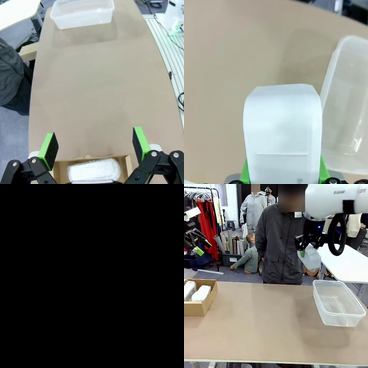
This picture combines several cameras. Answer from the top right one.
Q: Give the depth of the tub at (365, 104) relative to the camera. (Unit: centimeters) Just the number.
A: 53.5
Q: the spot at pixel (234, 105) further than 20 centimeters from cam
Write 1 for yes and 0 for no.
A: 1
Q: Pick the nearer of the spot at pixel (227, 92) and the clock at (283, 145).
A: clock at (283, 145)
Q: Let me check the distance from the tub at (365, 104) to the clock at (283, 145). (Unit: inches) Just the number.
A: 20.0
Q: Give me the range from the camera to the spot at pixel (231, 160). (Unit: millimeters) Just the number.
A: 510
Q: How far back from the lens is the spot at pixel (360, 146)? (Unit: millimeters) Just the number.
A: 528
